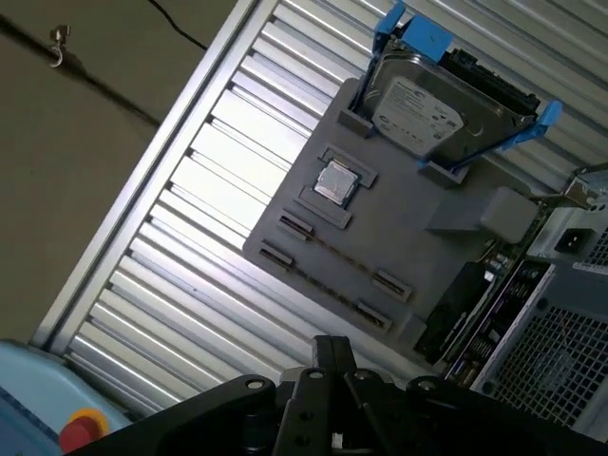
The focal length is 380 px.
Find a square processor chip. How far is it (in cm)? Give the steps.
Pixel: (336, 180)
Opposite edges: (321, 173), (352, 191)
Apparent size = √((352 - 321)² + (191 - 173)²) = 36 px
Real size ≈ 3.4 cm
Distance from the camera = focal length · real size / apparent size = 380 · 3.4 / 36 = 35.9 cm
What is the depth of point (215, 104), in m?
0.377
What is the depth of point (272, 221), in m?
0.369
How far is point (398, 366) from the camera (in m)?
0.377
